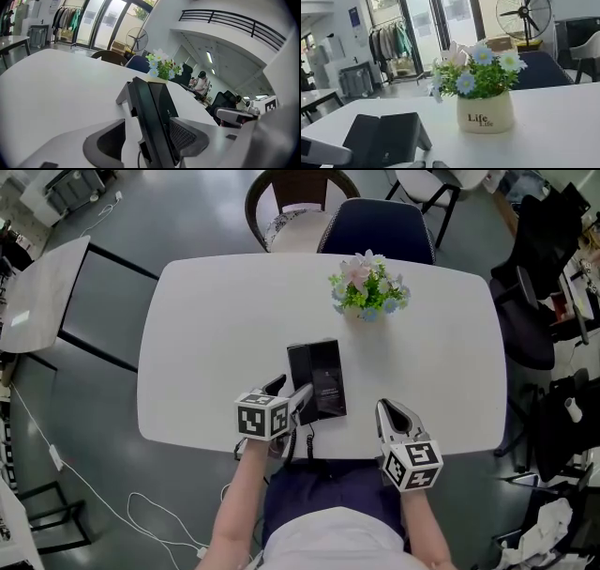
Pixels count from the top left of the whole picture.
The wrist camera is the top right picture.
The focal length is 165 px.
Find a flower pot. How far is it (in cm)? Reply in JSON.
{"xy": [481, 105], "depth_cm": 30.3}
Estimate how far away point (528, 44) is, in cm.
219.6
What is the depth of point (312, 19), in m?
4.182
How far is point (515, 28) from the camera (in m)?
2.716
